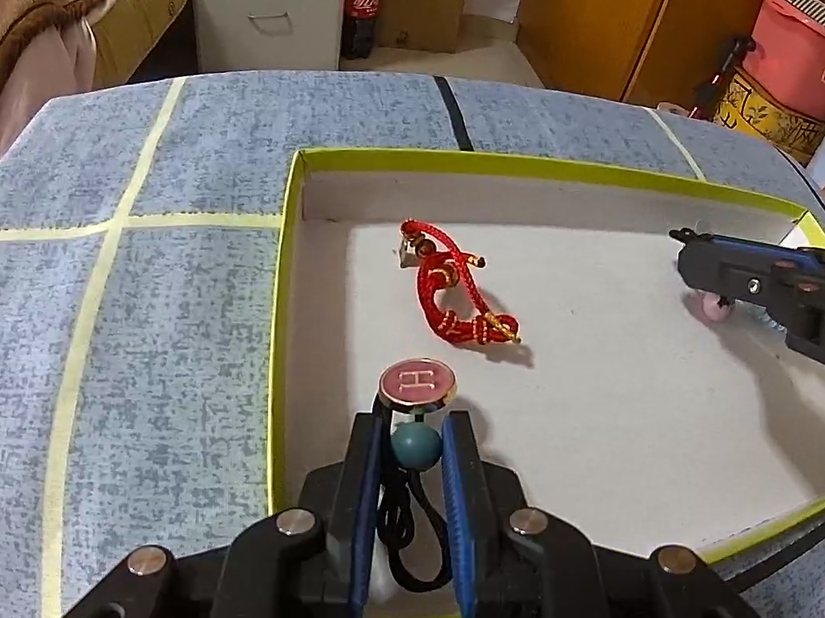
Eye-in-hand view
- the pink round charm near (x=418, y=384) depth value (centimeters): 12.5
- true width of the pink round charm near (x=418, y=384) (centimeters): 2.0
